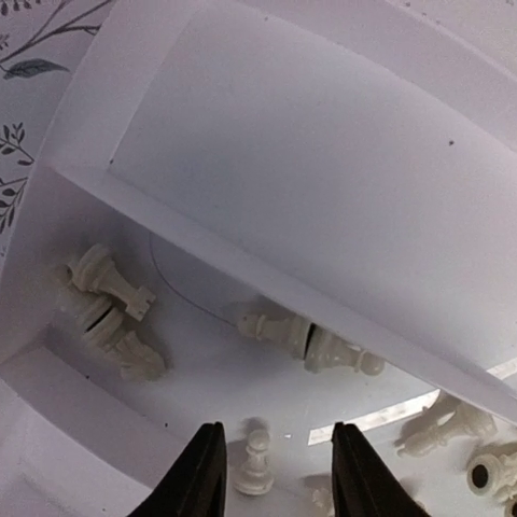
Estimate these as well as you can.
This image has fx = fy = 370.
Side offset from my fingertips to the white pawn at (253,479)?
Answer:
0.010 m left
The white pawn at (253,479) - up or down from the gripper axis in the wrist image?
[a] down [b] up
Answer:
[a]
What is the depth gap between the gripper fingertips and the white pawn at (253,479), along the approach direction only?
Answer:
0.012 m
